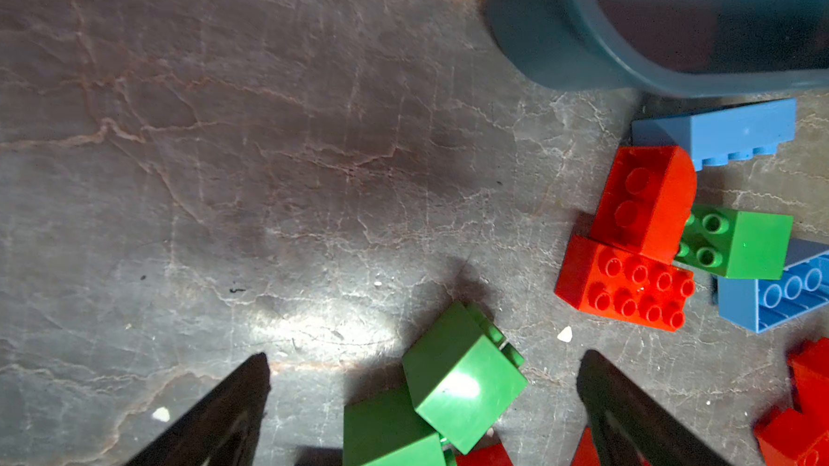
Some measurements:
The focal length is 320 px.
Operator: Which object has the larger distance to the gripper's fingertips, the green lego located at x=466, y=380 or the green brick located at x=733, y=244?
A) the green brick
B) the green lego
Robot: A
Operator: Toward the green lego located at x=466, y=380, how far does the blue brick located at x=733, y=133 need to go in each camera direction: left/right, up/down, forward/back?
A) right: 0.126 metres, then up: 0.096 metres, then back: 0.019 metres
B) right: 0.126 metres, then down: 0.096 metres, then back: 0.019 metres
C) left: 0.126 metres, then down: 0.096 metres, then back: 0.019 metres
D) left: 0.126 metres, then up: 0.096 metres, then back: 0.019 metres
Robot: C
